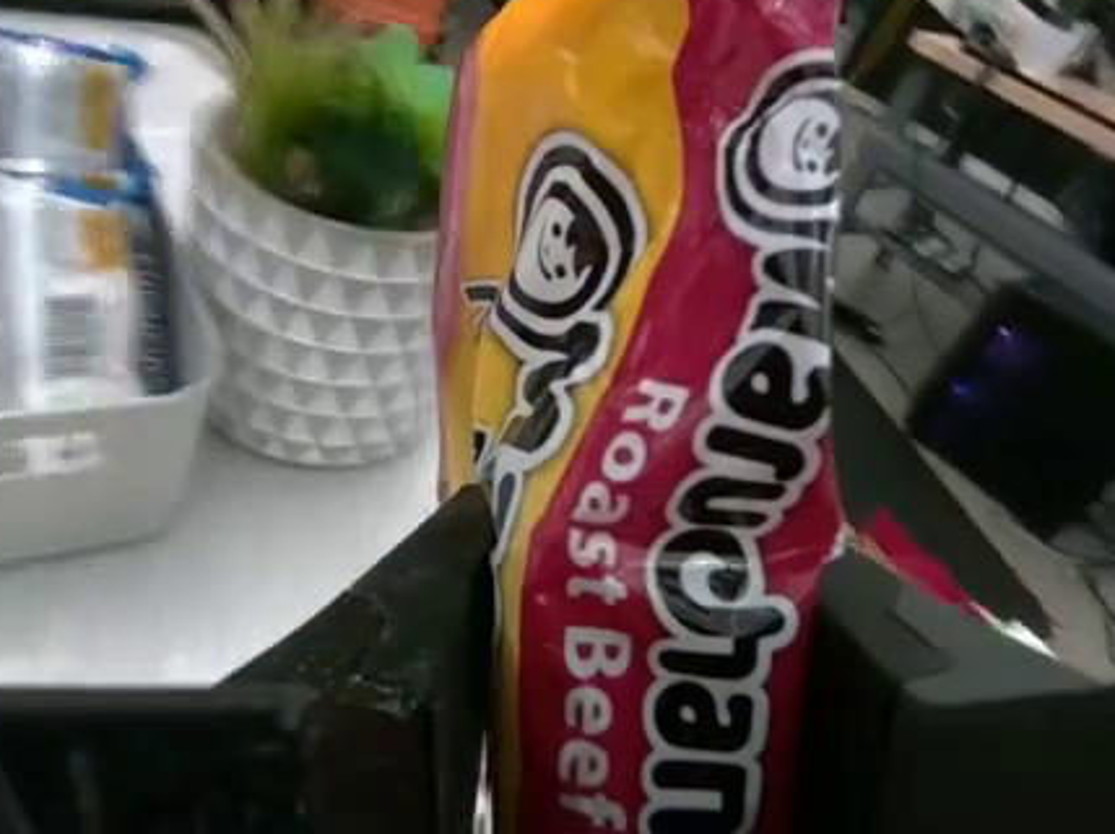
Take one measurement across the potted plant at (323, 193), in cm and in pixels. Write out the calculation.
Real size ≈ 18.2 cm
Endpoints: (316, 15), (334, 464)
Apparent size = √((334 - 316)² + (464 - 15)²) = 449 px
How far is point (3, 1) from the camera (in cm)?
61.1
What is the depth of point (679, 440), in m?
0.07
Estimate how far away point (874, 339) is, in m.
2.71
